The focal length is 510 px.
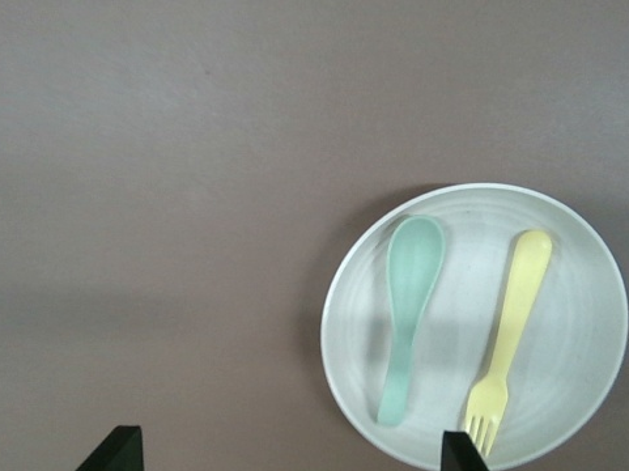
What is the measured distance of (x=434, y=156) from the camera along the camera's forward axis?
334mm

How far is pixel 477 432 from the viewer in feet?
1.154

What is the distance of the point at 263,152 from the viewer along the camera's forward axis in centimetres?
33.6

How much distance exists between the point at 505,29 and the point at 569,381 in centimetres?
24.0

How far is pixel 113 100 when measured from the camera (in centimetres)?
33.4

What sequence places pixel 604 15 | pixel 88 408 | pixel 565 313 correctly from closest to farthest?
pixel 604 15
pixel 565 313
pixel 88 408

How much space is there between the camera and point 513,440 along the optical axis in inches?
13.79

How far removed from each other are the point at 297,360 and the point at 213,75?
0.656 ft

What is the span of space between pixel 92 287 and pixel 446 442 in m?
0.289

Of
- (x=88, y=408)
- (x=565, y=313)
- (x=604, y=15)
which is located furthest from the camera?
(x=88, y=408)

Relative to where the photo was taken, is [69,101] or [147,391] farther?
[147,391]

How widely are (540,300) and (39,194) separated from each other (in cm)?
34.8

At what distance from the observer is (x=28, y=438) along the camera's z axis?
14.70 inches

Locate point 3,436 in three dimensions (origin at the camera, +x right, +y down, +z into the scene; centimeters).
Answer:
(-23.4, 15.1, 37.4)

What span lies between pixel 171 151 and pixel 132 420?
19.9 centimetres

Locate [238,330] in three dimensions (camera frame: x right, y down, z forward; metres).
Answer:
(-0.053, 0.067, 0.356)

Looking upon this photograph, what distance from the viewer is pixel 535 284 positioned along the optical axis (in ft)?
1.091

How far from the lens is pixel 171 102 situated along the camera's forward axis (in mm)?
333

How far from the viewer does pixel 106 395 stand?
366mm

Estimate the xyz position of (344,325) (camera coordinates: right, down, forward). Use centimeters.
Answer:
(2.1, 6.2, 34.8)

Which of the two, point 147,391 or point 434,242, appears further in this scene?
point 147,391

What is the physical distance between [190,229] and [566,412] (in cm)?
29.0

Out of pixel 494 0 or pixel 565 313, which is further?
pixel 565 313
